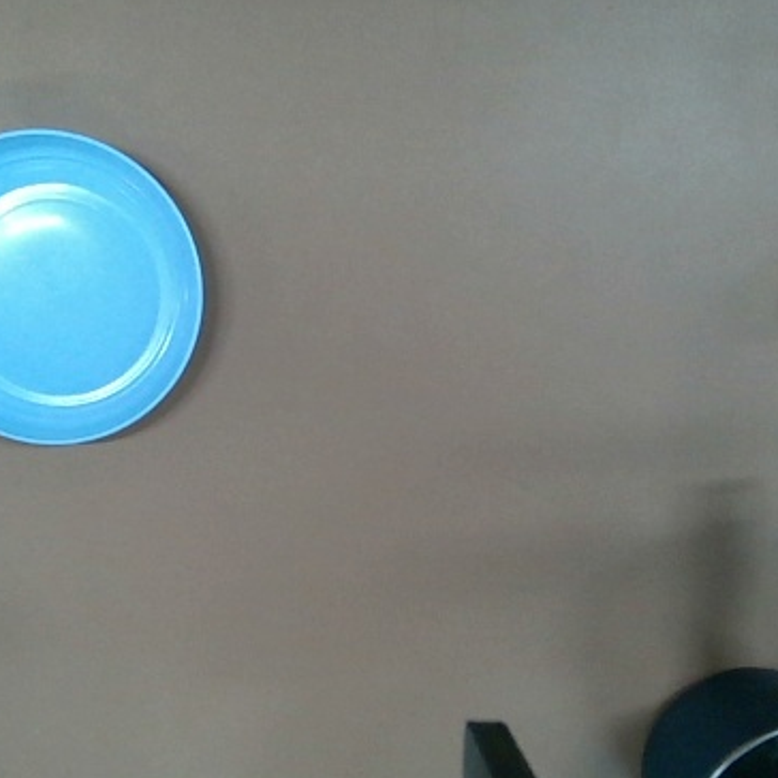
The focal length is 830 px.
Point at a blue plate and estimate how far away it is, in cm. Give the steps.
Pixel: (43, 270)
Opposite edges: (47, 131), (47, 443)
Size in the image = 443 - 131 = 312 px
Actual size: about 20.1 cm
Depth = focal length * actual size / size in the image = 830 * 20.1 / 312 = 53.5 cm
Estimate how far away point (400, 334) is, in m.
0.562
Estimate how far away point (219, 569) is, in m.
0.593
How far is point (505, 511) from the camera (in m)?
0.589
